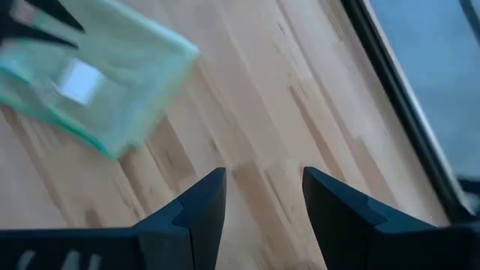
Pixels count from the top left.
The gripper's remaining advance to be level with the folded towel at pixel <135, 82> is 248 millimeters.
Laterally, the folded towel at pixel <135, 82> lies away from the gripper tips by 161 millimeters to the left.
